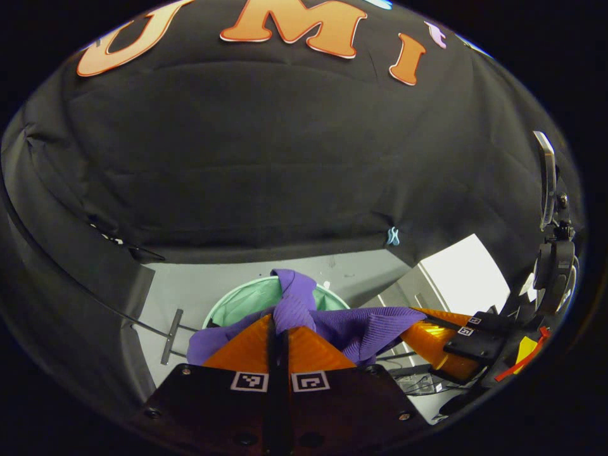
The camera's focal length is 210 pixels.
Q: Depth to point 443,158, please.
A: approximately 65.5 centimeters
Q: need distance point 392,250 to point 196,161
A: approximately 113.5 centimeters
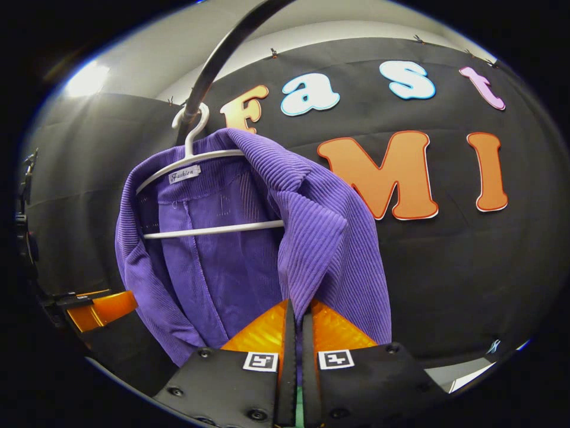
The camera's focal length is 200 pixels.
Q: Depth to the jacket at 221,261, please.
A: approximately 22.3 centimeters
Q: need distance the jacket at 221,261 to point 231,266
A: approximately 1.6 centimeters
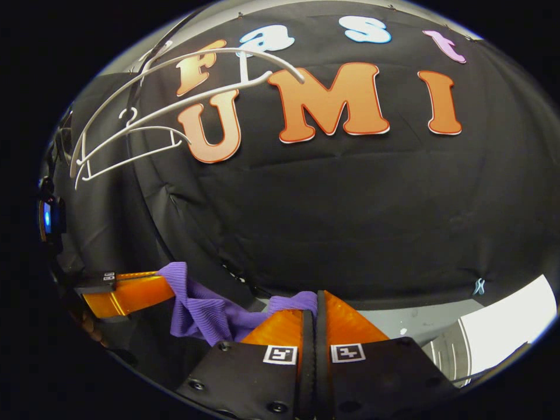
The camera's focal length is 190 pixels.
Q: Depth to point 210,249, please.
A: approximately 70.7 centimeters
Q: need distance point 392,345 to point 234,257
A: approximately 73.2 centimeters
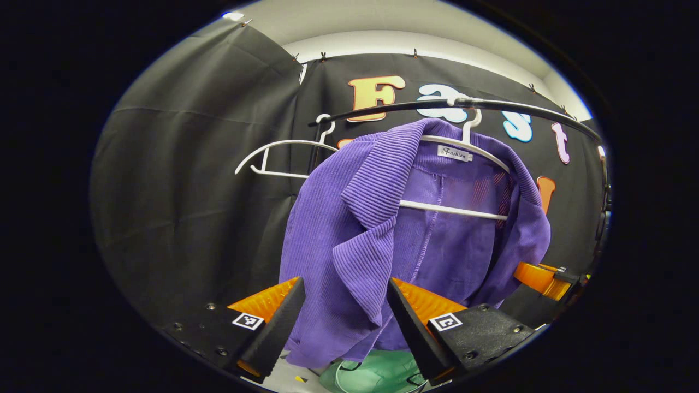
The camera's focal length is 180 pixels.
Q: Depth to the purple ribbed jacket at 349,229, please.
A: approximately 17.7 centimeters
Q: need distance the purple ribbed jacket at 349,229 to point 356,95
A: approximately 77.2 centimeters
